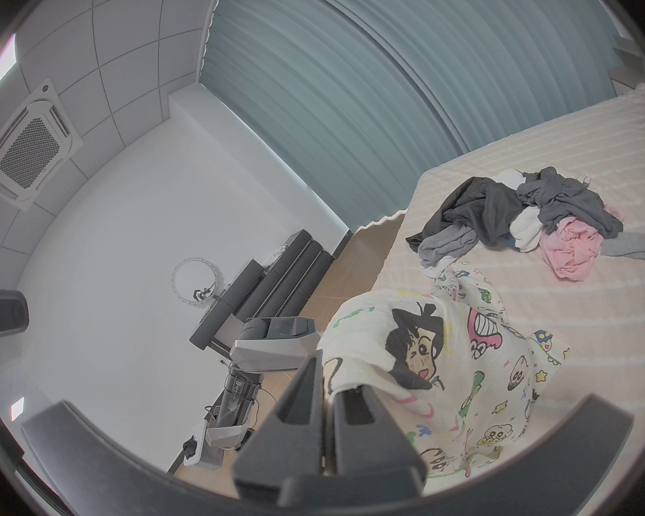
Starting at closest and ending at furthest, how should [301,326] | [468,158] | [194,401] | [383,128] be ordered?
[301,326]
[468,158]
[383,128]
[194,401]

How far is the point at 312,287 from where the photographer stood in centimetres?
217.6

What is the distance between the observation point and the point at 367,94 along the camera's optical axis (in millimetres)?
1105

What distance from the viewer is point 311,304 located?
6.601 ft

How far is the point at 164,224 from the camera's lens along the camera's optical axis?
66.72 inches

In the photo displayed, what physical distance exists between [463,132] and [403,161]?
21.17 inches

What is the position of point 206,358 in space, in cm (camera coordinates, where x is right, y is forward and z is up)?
(-127.1, 175.8, -111.3)

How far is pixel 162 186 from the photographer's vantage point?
5.573 feet

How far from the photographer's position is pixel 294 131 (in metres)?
1.72

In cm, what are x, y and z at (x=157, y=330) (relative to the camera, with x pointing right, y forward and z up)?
(-172.4, 153.2, -77.2)

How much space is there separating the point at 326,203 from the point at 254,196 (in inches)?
35.17

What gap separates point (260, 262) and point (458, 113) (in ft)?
7.63

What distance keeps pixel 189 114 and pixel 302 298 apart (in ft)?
8.23

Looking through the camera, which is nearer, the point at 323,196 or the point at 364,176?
the point at 364,176

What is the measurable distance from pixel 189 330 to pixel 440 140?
9.373 feet

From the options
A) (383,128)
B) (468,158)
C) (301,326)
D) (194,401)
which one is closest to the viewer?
(301,326)

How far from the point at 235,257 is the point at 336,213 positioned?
134.7 centimetres

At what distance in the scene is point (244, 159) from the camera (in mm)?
1876

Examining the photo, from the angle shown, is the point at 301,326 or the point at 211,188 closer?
the point at 301,326

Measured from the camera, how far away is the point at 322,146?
1.72 metres

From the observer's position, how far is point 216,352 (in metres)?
1.82

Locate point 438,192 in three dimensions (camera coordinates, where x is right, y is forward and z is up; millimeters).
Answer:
(599, 855, 336)
